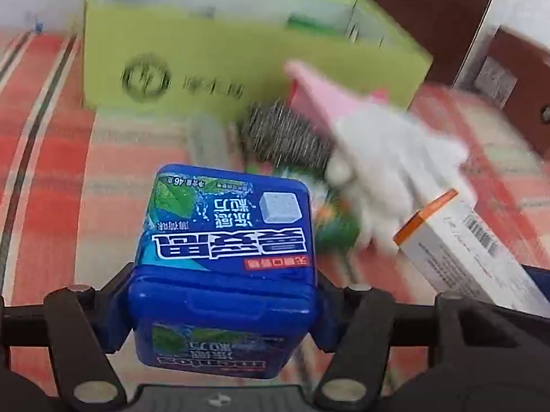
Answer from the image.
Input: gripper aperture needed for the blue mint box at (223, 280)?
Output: Approx. 0.052 m.
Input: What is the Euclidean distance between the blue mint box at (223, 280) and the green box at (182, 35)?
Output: Approx. 0.202 m.
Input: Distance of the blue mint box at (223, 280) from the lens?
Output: Approx. 0.115 m.
